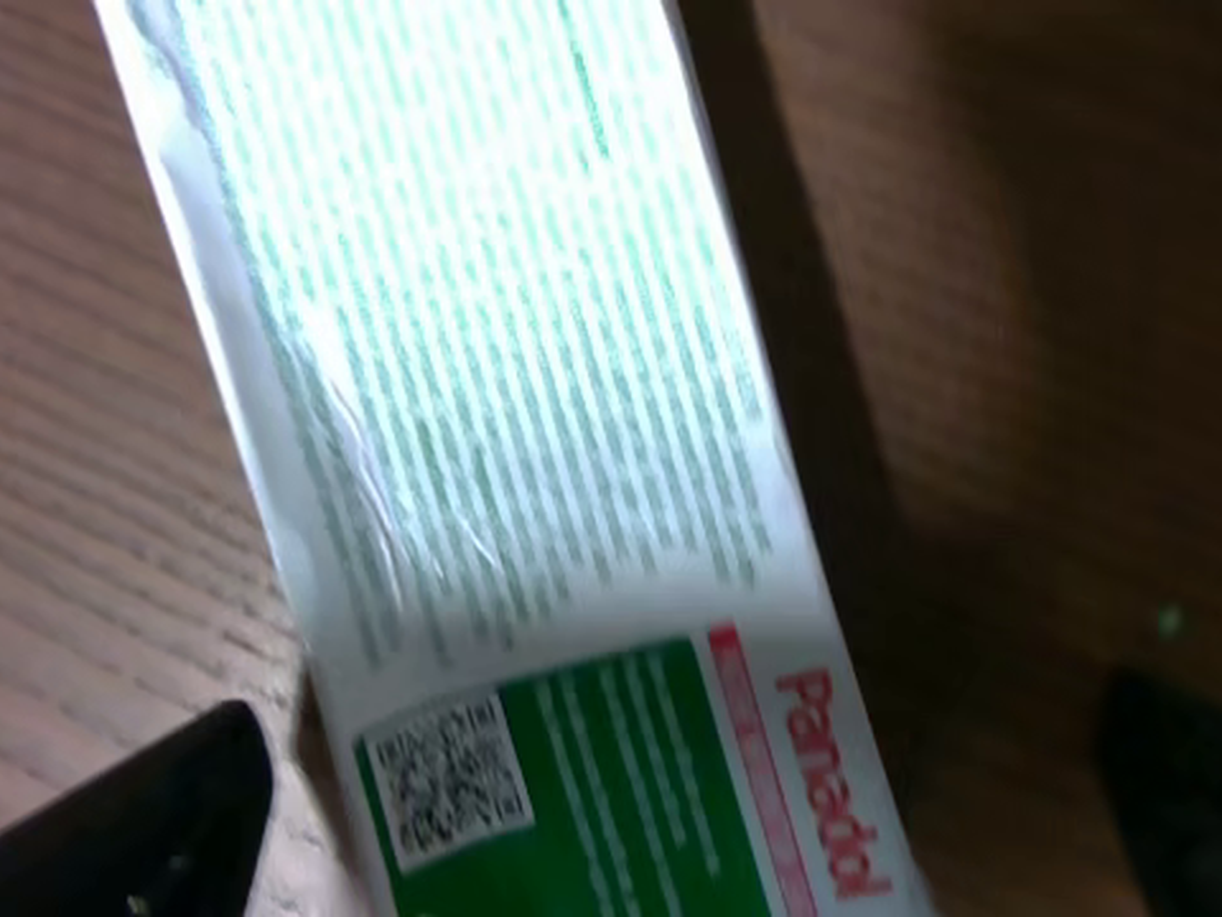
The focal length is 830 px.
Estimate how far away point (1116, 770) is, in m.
0.09
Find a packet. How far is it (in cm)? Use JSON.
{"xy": [428, 161], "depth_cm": 7.4}
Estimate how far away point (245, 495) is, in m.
0.10
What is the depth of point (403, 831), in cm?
7.6
